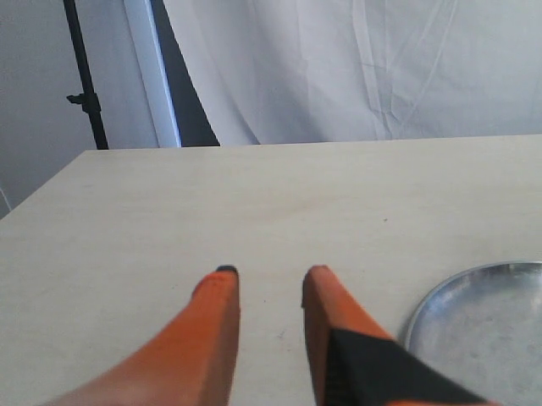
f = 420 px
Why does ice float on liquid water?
Ice is less dense than liquid water because water expands as it freezes.
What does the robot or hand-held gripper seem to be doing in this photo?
Hovering open over a table
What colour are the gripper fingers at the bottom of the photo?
Orange and black
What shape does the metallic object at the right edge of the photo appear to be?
Round
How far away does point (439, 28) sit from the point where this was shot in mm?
695 mm
